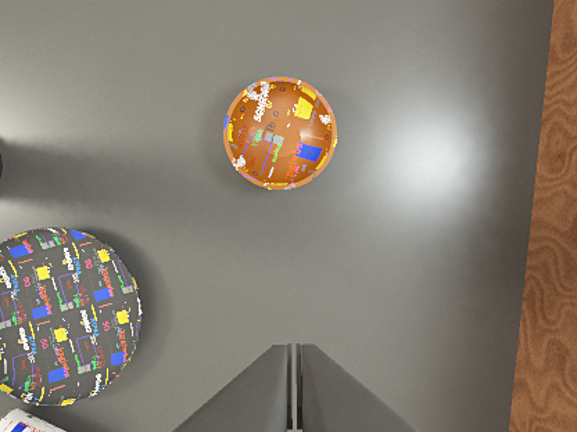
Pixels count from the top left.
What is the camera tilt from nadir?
4 deg
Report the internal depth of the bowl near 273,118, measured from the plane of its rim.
4.0 cm
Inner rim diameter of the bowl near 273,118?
10.7 cm
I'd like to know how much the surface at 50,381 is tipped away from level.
27 deg
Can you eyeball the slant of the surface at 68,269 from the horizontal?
0 deg
